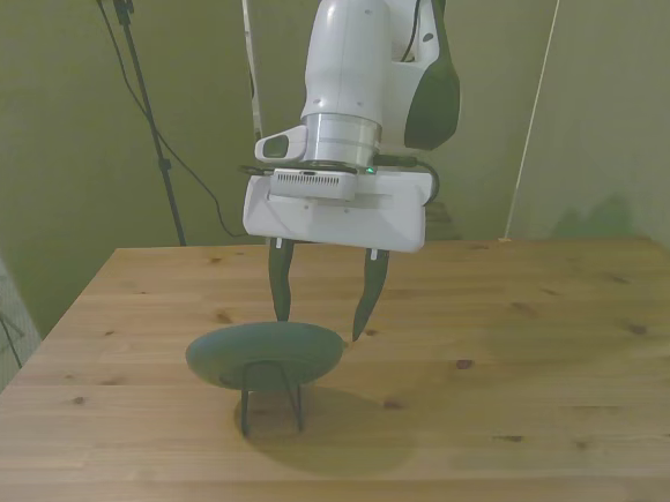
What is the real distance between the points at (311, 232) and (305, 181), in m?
0.054
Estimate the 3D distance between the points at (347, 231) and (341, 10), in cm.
21.1
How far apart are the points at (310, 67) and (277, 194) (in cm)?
13.2
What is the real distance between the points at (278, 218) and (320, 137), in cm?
9.8
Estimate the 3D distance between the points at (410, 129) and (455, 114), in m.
0.053
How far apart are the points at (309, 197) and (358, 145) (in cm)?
7.6
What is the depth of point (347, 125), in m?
0.439
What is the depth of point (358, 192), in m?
0.460
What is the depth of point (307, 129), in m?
0.453
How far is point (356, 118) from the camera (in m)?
0.441
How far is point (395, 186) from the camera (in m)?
0.443
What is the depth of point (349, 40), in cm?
43.3
